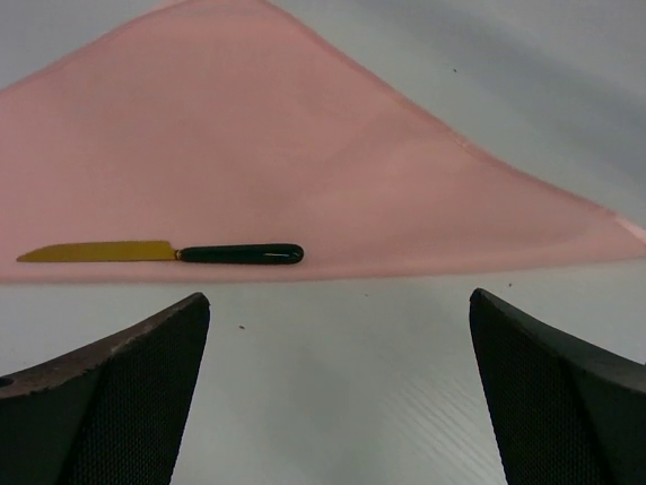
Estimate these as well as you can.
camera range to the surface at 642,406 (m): 0.063
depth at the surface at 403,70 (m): 0.389
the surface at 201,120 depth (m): 0.373
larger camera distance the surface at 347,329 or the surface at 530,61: surface at 530,61
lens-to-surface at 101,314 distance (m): 0.295
